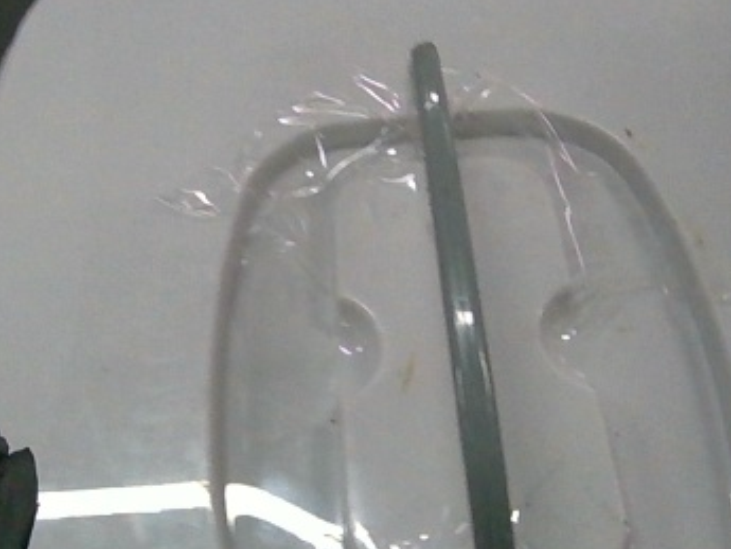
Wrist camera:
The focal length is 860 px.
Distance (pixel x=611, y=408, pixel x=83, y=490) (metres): 0.100
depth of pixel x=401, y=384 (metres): 0.165
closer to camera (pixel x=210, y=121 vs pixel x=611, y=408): pixel x=611, y=408
